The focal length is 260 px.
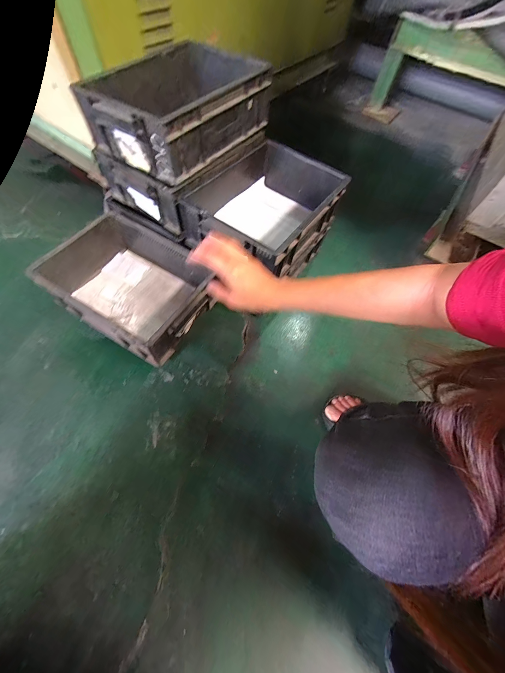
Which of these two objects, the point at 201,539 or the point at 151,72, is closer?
the point at 201,539

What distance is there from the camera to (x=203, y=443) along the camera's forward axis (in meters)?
0.53

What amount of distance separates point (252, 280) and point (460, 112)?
1.82m

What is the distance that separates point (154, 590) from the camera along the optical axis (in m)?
0.42

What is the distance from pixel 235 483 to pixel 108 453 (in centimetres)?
25.4

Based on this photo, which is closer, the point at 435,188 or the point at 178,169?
the point at 178,169

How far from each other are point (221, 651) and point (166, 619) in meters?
0.10

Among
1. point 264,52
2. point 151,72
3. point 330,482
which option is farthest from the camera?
point 264,52

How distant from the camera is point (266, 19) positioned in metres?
1.06

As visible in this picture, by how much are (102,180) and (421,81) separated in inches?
64.98

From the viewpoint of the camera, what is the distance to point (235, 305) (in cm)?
38.6

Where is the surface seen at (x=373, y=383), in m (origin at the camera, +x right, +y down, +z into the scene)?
(0.284, 0.110, 0.621)

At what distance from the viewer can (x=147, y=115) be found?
1.464ft

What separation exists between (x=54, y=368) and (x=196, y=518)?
0.44 meters

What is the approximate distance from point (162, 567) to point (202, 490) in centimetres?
12.4

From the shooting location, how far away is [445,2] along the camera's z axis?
1.02 m

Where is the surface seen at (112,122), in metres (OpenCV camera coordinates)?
(-0.259, -0.395, 0.489)

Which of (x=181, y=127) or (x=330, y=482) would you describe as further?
(x=181, y=127)

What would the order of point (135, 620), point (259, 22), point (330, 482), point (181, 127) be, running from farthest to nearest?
point (259, 22) → point (181, 127) → point (135, 620) → point (330, 482)

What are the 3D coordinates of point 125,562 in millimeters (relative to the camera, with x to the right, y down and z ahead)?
(-208, 371, 435)

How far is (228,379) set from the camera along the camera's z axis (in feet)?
1.97

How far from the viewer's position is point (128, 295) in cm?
67.9

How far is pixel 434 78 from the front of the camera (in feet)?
4.20
